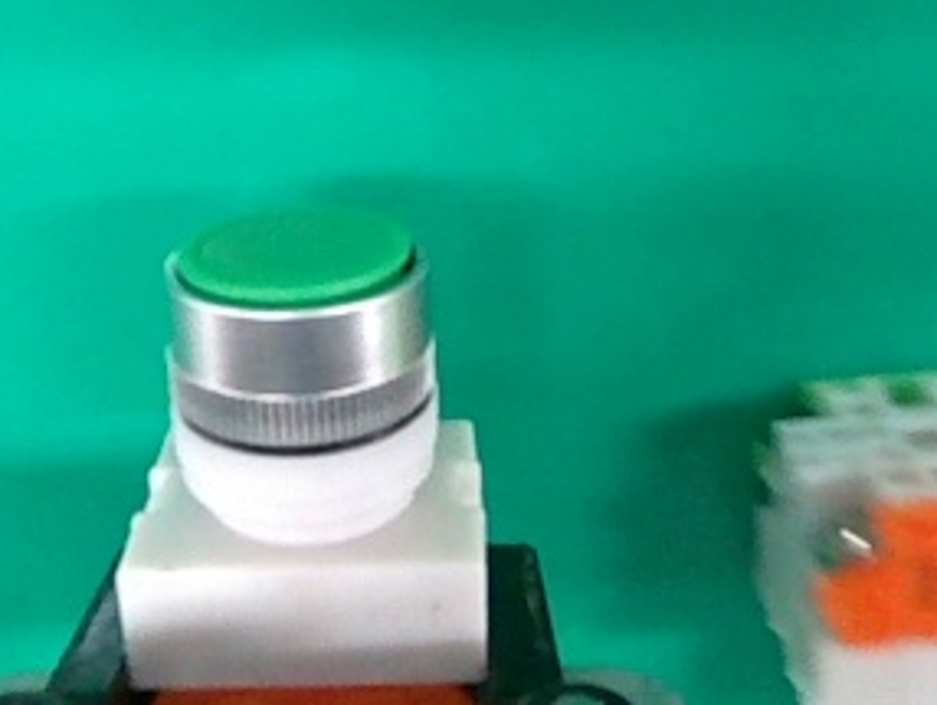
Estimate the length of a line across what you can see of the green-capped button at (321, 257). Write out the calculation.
Actual size ≈ 2.4 cm
Endpoints: (178, 257), (411, 257)
Apparent size = 411 − 178 = 233 px
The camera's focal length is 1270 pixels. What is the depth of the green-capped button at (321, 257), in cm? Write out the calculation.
Distance from the camera = focal length × actual size ÷ apparent size = 1270 × 2.4 ÷ 233 = 13.1 cm
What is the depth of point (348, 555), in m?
0.126
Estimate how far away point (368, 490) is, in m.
0.127
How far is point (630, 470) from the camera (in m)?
0.178
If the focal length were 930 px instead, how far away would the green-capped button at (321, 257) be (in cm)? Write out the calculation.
Distance from the camera = focal length × actual size ÷ apparent size = 930 × 2.4 ÷ 233 = 9.6 cm
